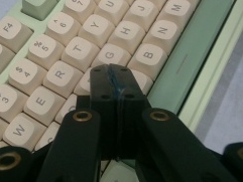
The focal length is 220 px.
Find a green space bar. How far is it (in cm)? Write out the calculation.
Location: (191, 47)
Opposite edges: (178, 42), (206, 56)
Apparent span = √((206 − 178)² + (56 − 42)²) = 31 px
Actual span ≈ 1.7 cm
Distance = focal length × actual span / apparent span = 220 × 1.7 / 31 = 12.1 cm
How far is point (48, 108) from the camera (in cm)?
11.7
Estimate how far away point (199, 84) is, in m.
0.12
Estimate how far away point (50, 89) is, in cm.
12.4
